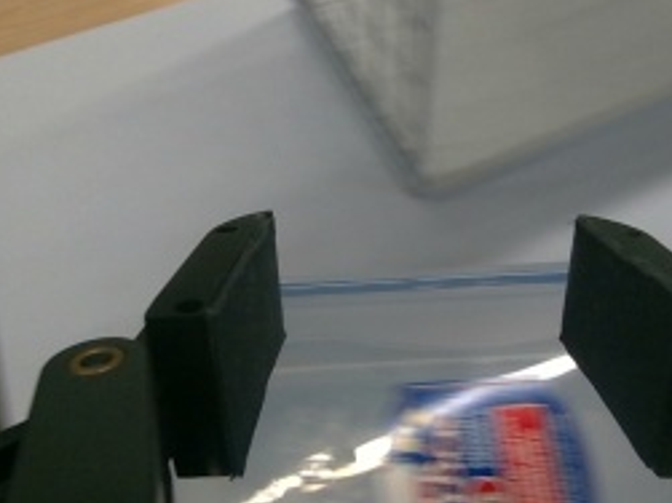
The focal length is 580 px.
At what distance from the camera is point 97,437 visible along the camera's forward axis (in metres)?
0.063

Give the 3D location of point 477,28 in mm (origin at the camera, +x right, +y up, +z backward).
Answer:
(81, 127, -328)

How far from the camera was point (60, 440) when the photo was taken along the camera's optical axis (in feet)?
0.207

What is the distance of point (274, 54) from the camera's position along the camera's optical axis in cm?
33.0

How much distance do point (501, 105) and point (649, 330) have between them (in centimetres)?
23.2

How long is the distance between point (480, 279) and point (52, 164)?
214 millimetres

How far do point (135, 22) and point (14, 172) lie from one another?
0.116 meters

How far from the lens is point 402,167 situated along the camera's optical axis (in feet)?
0.928

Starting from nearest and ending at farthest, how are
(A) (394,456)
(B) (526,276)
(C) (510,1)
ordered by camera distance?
(A) (394,456), (B) (526,276), (C) (510,1)

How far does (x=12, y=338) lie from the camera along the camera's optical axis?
25.0 cm

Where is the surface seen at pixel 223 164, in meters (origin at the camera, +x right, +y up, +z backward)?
(-0.054, 0.042, -0.291)

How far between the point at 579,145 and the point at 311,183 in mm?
135

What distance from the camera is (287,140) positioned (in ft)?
0.973

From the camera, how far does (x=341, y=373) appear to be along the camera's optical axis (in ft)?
0.756

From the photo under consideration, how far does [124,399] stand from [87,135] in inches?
10.62

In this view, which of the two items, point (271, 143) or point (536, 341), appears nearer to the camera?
point (536, 341)

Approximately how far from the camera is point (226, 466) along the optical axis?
81 millimetres

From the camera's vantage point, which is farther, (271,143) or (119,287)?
(271,143)

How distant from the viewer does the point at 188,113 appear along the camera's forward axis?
31.0 cm

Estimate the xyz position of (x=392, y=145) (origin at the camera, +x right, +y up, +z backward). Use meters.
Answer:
(0.028, 0.052, -0.290)

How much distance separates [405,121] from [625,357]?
0.713 ft

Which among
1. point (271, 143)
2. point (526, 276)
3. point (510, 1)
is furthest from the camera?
point (510, 1)
